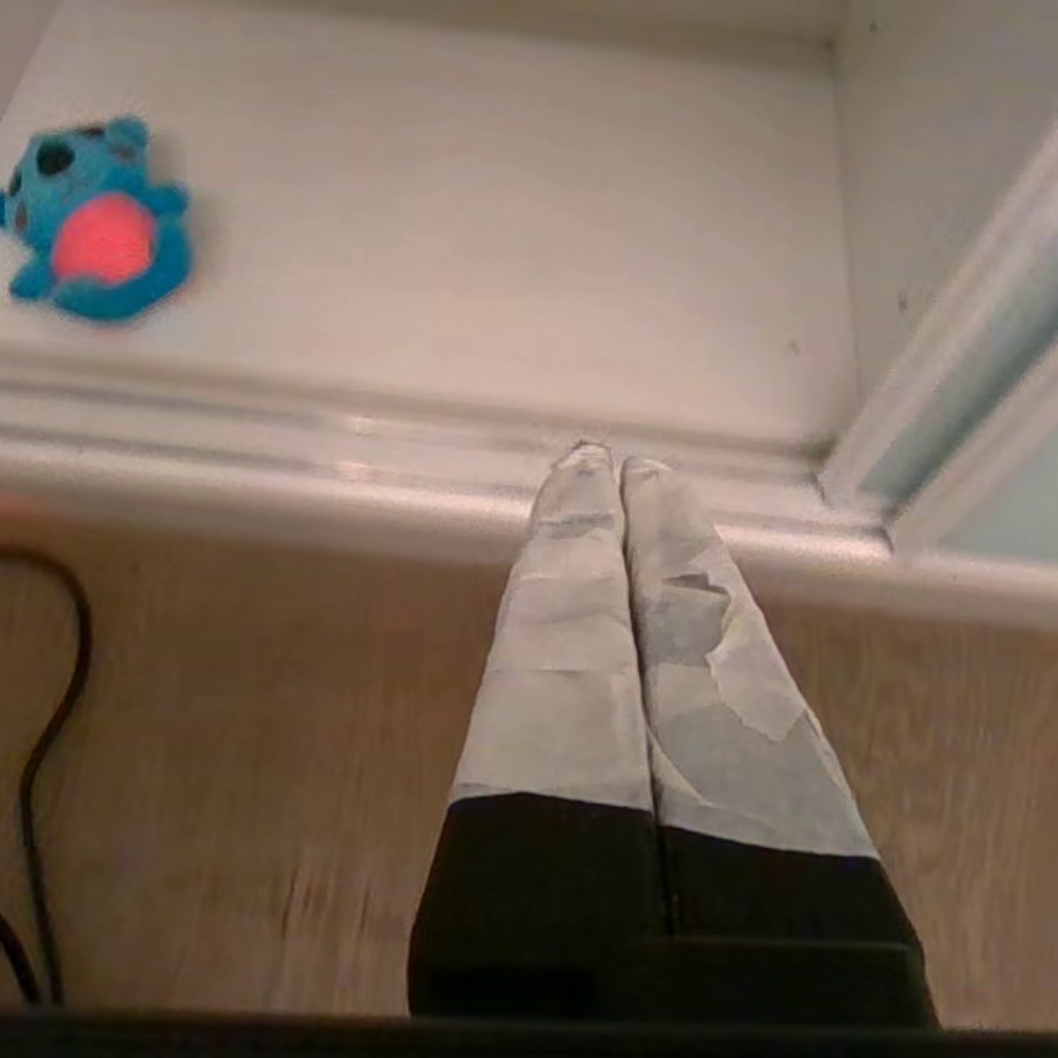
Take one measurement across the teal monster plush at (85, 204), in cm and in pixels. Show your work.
True size: about 15.2 cm
Edge pixels: (60, 130), (125, 319)
Size in pixels = sqrt((125 - 60)^2 + (319 - 130)^2) = 200 px
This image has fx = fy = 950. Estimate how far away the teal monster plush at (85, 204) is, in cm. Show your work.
Distance from the camera = focal length * true size / size in pixels = 950 * 15.2 / 200 = 72.2 cm
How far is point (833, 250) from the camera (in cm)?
82.5
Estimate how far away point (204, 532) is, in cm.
76.0
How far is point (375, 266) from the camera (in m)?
0.78
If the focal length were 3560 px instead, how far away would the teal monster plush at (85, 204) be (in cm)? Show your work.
Distance from the camera = focal length * true size / size in pixels = 3560 * 15.2 / 200 = 270.6 cm
